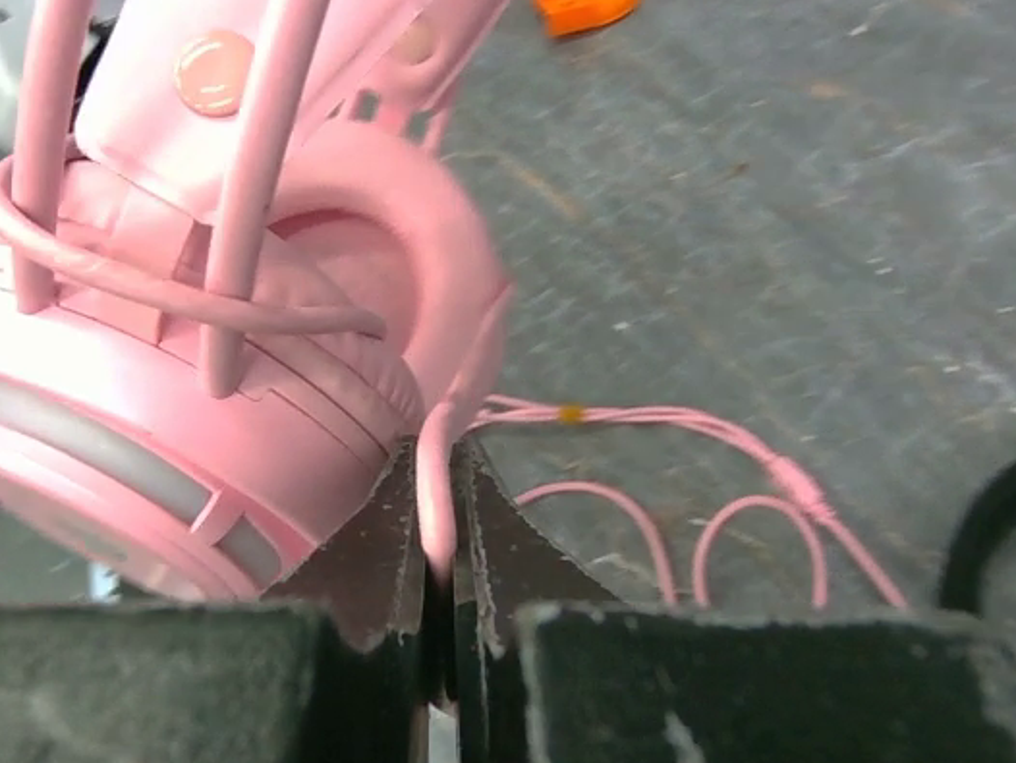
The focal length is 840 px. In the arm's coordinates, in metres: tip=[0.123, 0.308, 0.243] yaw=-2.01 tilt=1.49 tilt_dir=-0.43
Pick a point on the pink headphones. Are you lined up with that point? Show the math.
Pink headphones: at (201, 308)
Going straight down, the gripper lands at: (565, 713)
Gap right in the picture ~ -0.026 m
Gap up in the picture ~ 0.003 m
Picture right, in the arm's axes = (cos(yaw), sin(yaw)) = (cos(-2.01), sin(-2.01)) = (-0.425, -0.905)
Picture up, in the arm's axes = (-sin(yaw), cos(yaw)) = (0.905, -0.425)
Move = gap right * picture right + gap up * picture up = -0.026 * (-0.425, -0.905) + 0.003 * (0.905, -0.425) = (0.014, 0.022) m
Goal = tip + move = (0.123, 0.308) + (0.014, 0.022) = (0.137, 0.330) m
Distance to move = sqrt(0.014**2 + 0.022**2) = 0.026 m
Lined up (within 0.02 m)? 0.026 >= 0.02, so no
